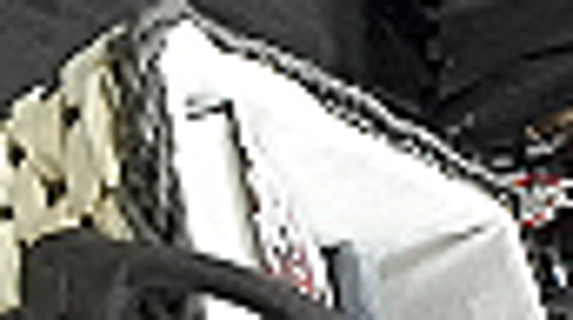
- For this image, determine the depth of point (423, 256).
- Its depth is about 18.2 inches.
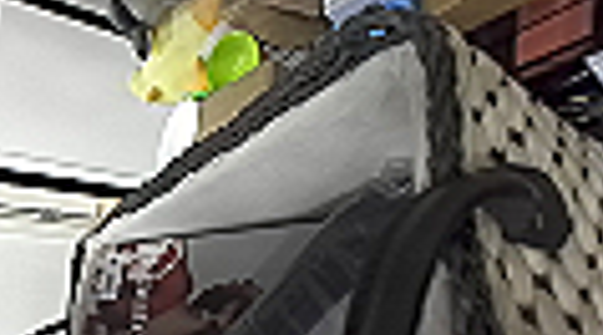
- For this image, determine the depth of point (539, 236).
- Its depth is about 5.8 inches.
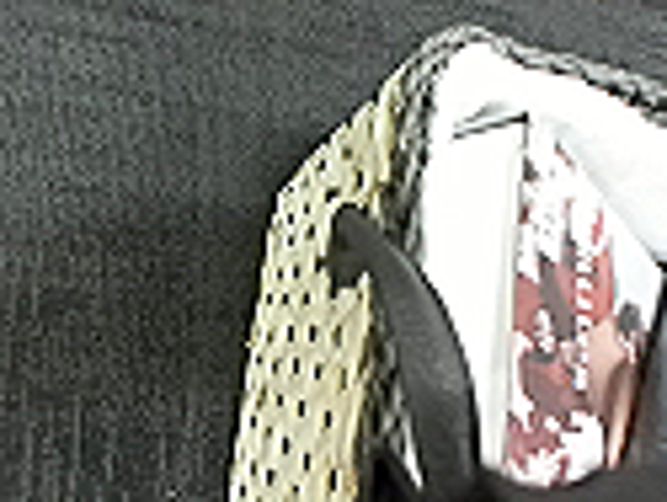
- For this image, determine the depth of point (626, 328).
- Its depth is about 9.5 inches.
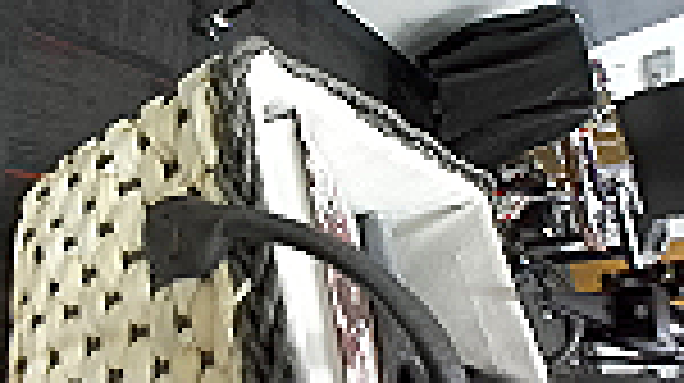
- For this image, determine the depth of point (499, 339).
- Its depth is about 16.5 inches.
